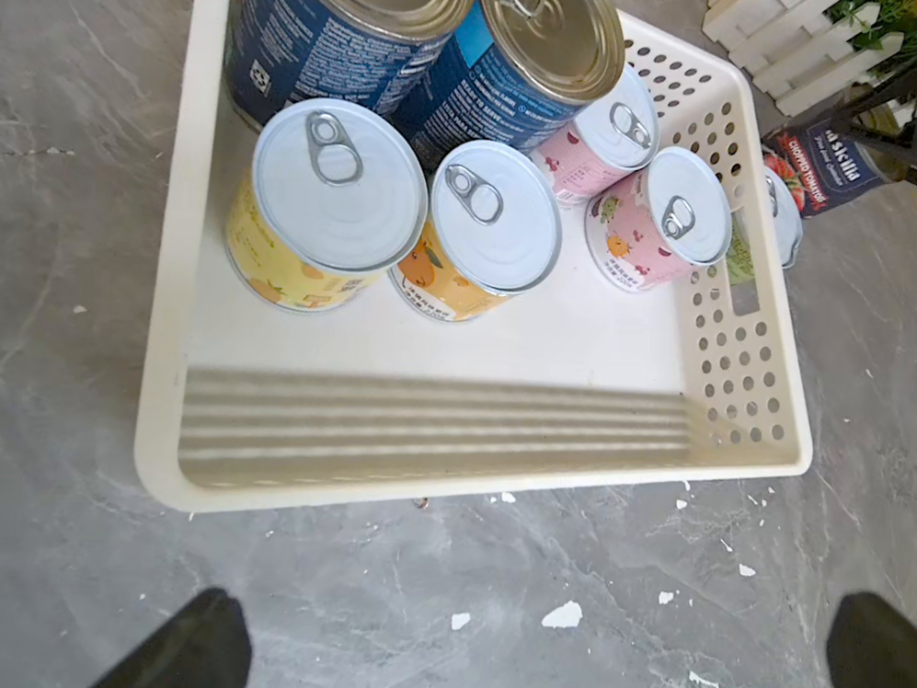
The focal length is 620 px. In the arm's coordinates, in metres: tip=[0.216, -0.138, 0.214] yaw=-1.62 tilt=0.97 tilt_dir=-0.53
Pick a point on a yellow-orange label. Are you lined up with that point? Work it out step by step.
Yellow-orange label: pixel (293, 283)
Where the gripper would land if lowered straight down: (248, 559)
Gap right in the picture ≈ -0.003 m
Gap up in the picture ≈ 0.105 m
Picture right, in the arm's axes = (cos(yaw), sin(yaw)) = (cos(-1.62), sin(-1.62)) = (-0.049, -0.999)
Picture up, in the arm's axes = (-sin(yaw), cos(yaw)) = (0.999, -0.049)
Move = gap right * picture right + gap up * picture up = -0.003 * (-0.049, -0.999) + 0.105 * (0.999, -0.049) = (0.105, -0.002) m
Goal = tip + move = (0.216, -0.138) + (0.105, -0.002) = (0.321, -0.140) m
Length of the move = sqrt(0.105^2 + (-0.002)^2) = 0.105 m
Lined up (within 0.02 m)? 0.105 >= 0.02, so no
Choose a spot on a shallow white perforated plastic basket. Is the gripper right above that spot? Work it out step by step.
Shallow white perforated plastic basket: pixel (593, 387)
Where the gripper would land if lowered straight down: (248, 559)
Gap right in the picture ≈ 0.192 m
Gap up in the picture ≈ 0.087 m
Picture right, in the arm's axes = (cos(yaw), sin(yaw)) = (cos(-1.62), sin(-1.62)) = (-0.049, -0.999)
Picture up, in the arm's axes = (-sin(yaw), cos(yaw)) = (0.999, -0.049)
Move = gap right * picture right + gap up * picture up = 0.192 * (-0.049, -0.999) + 0.087 * (0.999, -0.049) = (0.078, -0.196) m
Goal = tip + move = (0.216, -0.138) + (0.078, -0.196) = (0.294, -0.334) m
Length of the move = sqrt(0.078^2 + (-0.196)^2) = 0.211 m
Lined up (within 0.02 m)? 0.211 >= 0.02, so no
